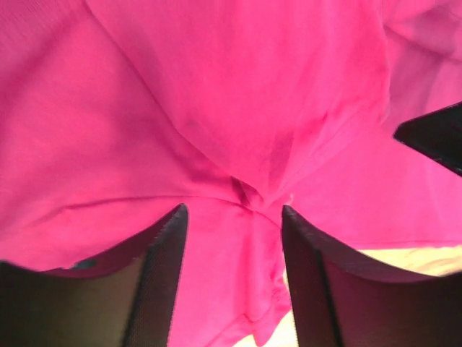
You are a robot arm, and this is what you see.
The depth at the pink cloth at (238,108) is 200 millimetres.
